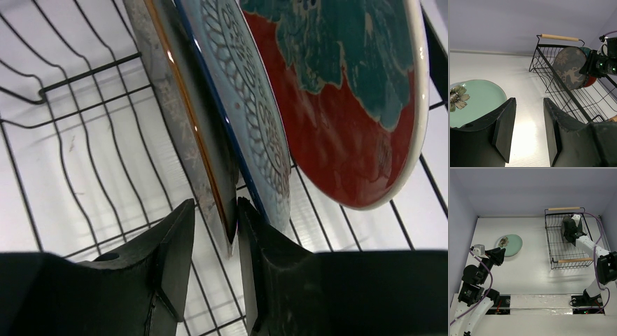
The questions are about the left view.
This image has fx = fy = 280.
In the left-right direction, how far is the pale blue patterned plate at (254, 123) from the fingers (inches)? 0.7 in right
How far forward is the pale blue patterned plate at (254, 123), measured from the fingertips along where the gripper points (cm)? 0.6 cm
